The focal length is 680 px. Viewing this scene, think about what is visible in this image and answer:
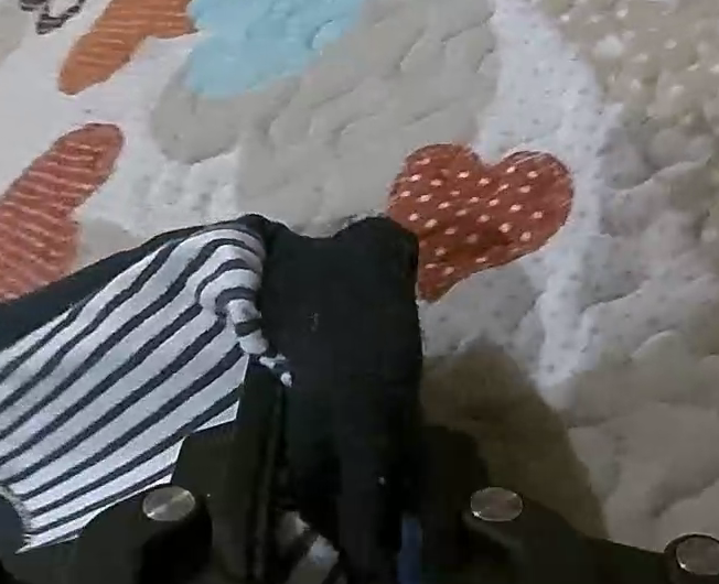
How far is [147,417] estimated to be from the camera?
14.3cm

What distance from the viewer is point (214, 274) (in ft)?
0.441

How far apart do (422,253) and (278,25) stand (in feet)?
0.372

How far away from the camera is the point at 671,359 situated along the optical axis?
125mm

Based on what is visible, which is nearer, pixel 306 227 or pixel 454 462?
pixel 454 462

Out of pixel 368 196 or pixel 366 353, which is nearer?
pixel 366 353

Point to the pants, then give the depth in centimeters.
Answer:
(21, 428), 15.5 centimeters

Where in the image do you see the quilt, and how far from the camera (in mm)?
(717, 273), 129 mm

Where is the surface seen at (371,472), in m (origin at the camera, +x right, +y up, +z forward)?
(0.002, -0.027, 0.097)

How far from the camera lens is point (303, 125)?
0.197 meters

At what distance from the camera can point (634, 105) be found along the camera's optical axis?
0.513 ft

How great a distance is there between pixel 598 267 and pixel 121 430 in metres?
0.111

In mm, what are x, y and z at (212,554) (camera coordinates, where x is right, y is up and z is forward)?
(-17, -33, 78)

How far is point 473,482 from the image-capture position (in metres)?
0.091

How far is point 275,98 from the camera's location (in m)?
0.207

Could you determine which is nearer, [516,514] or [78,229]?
[516,514]

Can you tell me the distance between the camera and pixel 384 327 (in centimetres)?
11.5

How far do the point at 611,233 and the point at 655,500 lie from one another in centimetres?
6.0

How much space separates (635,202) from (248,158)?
11.3 cm
